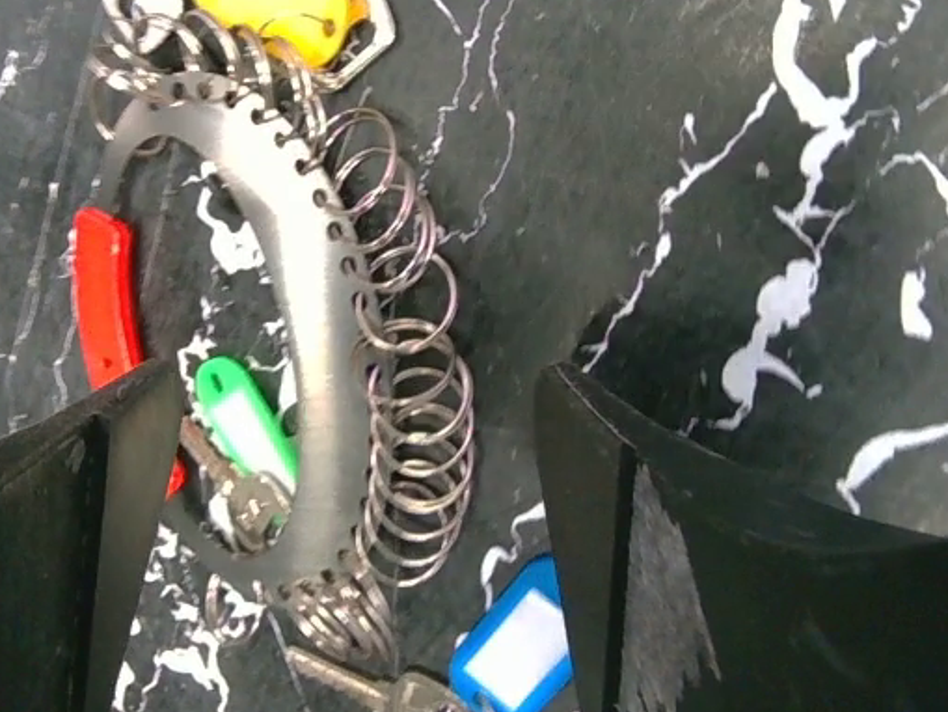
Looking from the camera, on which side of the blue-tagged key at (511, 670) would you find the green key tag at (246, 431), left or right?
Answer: Left.
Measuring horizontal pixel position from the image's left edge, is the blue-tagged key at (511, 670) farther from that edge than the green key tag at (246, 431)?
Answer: Yes.
